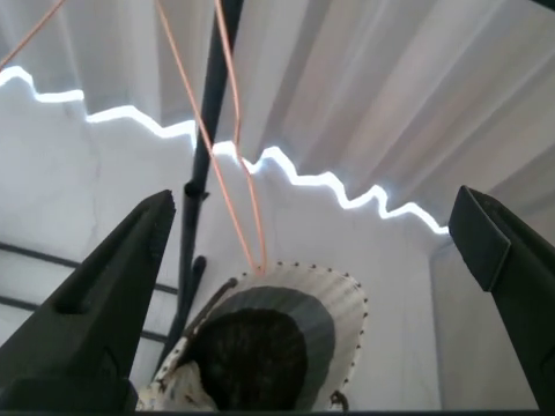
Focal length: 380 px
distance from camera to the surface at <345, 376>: 74.0 centimetres.
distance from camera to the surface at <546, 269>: 13.8 centimetres.
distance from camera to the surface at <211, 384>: 103.7 centimetres.
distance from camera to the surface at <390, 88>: 108.9 centimetres.
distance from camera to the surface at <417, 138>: 121.0 centimetres.
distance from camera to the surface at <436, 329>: 137.4 centimetres.
